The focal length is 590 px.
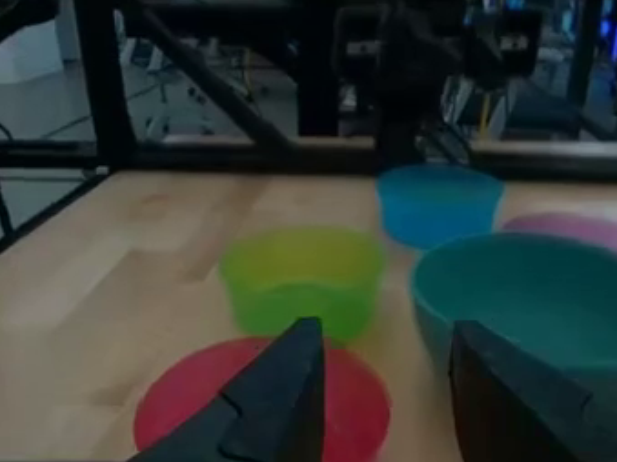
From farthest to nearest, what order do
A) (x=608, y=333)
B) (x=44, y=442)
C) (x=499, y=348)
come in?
1. (x=608, y=333)
2. (x=44, y=442)
3. (x=499, y=348)

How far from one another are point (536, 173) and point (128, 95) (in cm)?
51.8

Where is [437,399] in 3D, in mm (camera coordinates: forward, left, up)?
(339, -75, -98)

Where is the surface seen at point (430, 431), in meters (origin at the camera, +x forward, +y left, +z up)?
(0.314, -0.066, -0.109)

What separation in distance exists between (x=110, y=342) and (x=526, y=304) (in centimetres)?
27.8

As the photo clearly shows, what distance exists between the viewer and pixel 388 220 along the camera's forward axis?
0.546m

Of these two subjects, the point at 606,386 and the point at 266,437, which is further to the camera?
the point at 606,386

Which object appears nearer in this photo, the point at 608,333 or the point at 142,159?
the point at 608,333

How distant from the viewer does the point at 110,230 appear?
0.570 metres

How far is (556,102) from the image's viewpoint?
2.276 meters

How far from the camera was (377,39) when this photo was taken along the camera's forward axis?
1.683ft

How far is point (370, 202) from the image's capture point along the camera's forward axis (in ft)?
2.097

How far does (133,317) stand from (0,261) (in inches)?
6.53

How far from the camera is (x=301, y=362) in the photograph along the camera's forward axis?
0.084 metres

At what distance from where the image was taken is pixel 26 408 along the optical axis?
1.092 feet

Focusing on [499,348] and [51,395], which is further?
[51,395]

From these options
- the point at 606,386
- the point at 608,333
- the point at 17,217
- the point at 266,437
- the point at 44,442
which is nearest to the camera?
the point at 266,437

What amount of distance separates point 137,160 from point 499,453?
2.432 ft

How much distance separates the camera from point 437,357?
0.324m

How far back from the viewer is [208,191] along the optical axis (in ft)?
2.196

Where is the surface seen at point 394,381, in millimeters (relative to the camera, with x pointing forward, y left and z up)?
(356, -52, -92)

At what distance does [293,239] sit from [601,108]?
7.739ft

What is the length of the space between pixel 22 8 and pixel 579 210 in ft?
2.314
